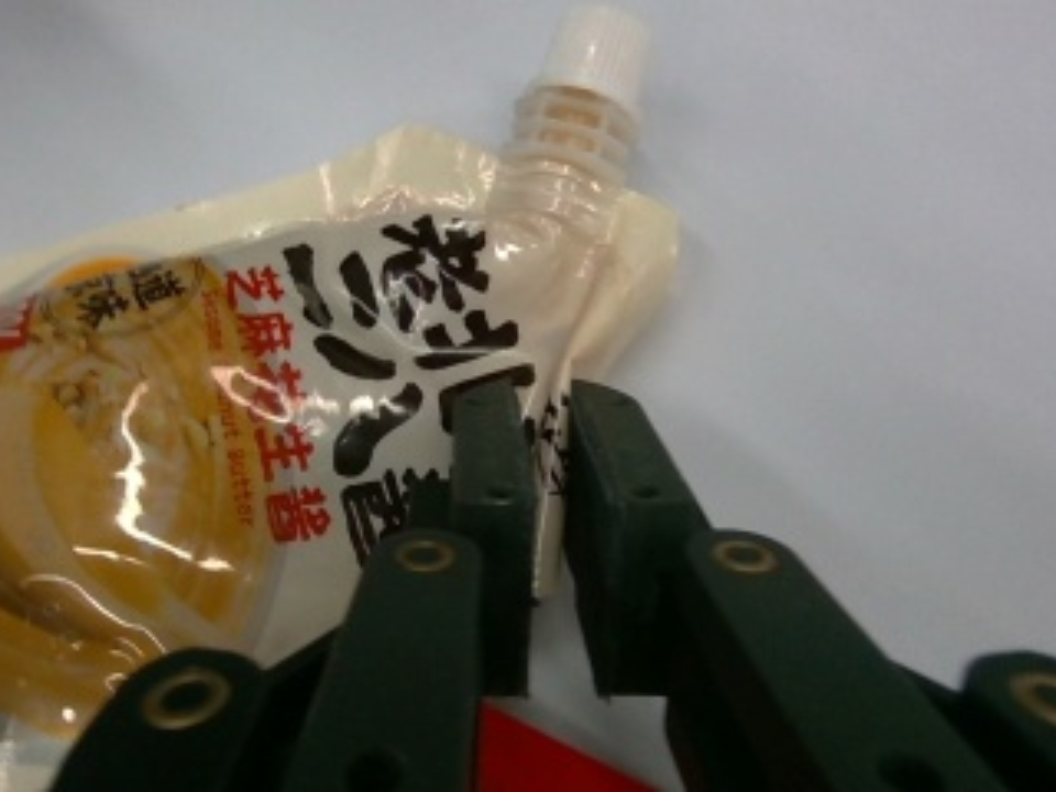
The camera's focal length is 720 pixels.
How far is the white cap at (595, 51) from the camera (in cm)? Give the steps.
Actual span ≈ 1.5 cm
Endpoints: (557, 40), (646, 67)
Apparent span = sqrt((646 - 557)^2 + (67 - 40)^2) = 93 px
Distance from the camera = focal length * actual span / apparent span = 720 * 1.5 / 93 = 11.6 cm
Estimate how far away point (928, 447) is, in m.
0.114
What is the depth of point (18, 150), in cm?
14.7
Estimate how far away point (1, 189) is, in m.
0.143
